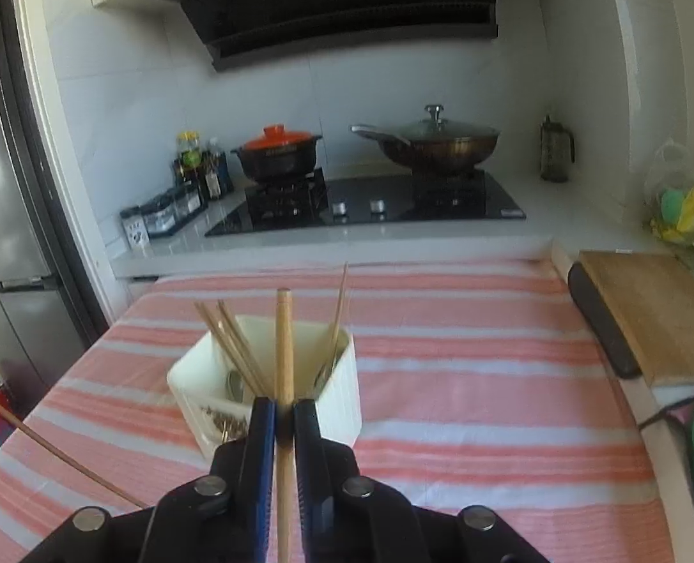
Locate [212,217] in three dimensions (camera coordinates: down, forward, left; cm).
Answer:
(-18.7, 106.3, 37.8)

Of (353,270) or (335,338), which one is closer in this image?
(335,338)

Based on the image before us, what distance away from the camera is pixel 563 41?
84.2 cm

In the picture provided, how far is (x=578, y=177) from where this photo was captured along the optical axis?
0.959m

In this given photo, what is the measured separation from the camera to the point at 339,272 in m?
0.770

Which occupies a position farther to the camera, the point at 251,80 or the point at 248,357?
the point at 251,80

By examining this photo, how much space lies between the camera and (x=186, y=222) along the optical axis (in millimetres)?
1056

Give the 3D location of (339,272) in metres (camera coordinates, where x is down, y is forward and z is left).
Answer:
(-0.018, 0.770, 0.015)

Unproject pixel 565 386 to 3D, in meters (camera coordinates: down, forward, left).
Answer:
(0.125, 0.431, -0.282)

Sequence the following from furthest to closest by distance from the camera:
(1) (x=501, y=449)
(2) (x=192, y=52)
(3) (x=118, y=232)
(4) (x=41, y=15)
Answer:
(2) (x=192, y=52), (3) (x=118, y=232), (4) (x=41, y=15), (1) (x=501, y=449)

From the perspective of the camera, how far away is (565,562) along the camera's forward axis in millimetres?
239

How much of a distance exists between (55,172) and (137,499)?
76.1 cm

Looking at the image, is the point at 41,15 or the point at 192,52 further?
the point at 192,52

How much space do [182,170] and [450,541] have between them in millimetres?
1296

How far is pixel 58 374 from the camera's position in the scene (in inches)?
42.54

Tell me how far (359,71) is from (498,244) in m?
0.750

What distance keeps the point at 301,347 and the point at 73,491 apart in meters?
0.337

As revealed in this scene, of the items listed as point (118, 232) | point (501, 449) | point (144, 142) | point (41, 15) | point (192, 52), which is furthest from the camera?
point (192, 52)

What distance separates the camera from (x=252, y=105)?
1.207m

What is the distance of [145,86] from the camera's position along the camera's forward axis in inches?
39.55

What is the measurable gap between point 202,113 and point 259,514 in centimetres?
141.6

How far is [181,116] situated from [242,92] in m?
0.240

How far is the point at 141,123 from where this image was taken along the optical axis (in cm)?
100.0
